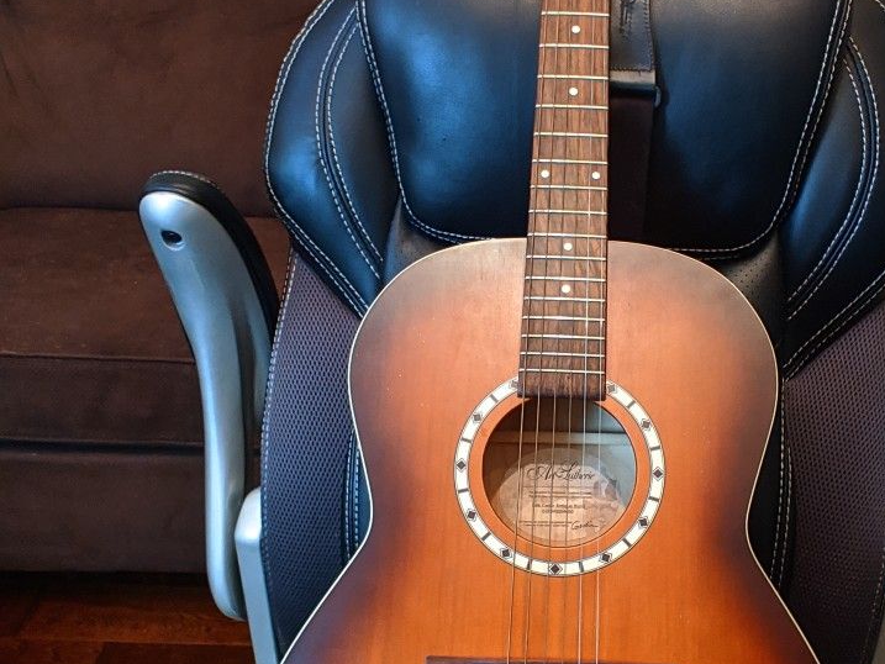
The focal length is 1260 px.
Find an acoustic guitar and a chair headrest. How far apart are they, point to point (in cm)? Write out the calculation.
Acoustic guitar: at (554, 604), depth ≈ 90.9 cm
Chair headrest: at (705, 62), depth ≈ 101.7 cm
Difference in the image plane ≈ 43.6 cm
Depth difference = 101.7 − 90.9 = 10.8 cm
Straight-line distance = √(difference in the image plane² + depth difference²) = √(43.6² + 10.8²) = 44.9 cm
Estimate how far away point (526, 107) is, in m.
1.030
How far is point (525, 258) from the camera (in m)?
0.982
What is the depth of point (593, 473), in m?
1.009
